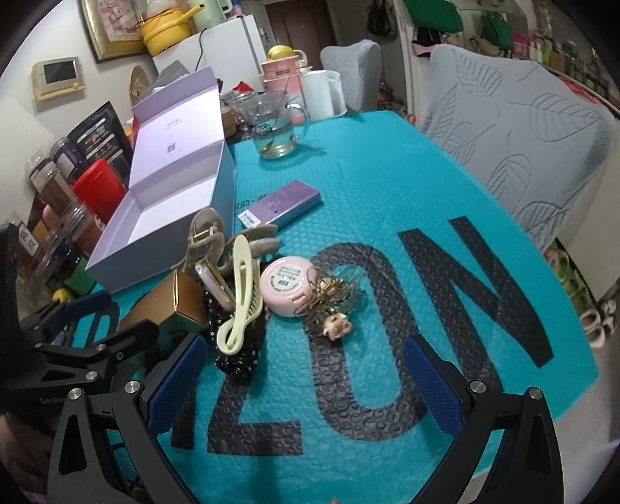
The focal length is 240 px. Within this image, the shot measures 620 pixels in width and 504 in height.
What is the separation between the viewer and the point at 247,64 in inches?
30.64

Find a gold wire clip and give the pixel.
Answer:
[333, 299]

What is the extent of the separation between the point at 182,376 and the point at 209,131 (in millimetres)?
429

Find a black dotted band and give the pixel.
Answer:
(236, 357)

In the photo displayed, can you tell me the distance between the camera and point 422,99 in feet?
4.753

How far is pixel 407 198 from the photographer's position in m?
0.248

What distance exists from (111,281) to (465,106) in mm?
649

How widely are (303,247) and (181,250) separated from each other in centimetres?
14.1

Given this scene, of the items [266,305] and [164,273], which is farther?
[164,273]

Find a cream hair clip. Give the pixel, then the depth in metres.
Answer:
(240, 291), 0.190 metres

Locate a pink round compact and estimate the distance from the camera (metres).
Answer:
[287,287], 0.183 metres

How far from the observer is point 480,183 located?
23.4 centimetres

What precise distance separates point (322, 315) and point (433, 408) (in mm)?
105

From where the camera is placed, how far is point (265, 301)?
189mm

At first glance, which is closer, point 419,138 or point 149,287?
point 149,287

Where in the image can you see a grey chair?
(523,128)

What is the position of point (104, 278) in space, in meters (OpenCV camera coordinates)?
(-0.278, 0.020, 0.243)

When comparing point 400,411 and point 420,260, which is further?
point 420,260

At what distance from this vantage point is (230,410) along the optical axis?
147 mm

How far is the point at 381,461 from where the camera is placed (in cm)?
10.2

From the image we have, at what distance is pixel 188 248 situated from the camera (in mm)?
198

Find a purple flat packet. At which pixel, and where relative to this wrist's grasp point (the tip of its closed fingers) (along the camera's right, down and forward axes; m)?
[283, 204], offset (-0.026, -0.104, 0.132)

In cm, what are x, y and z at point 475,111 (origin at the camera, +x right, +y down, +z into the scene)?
(30.1, -27.0, 27.5)
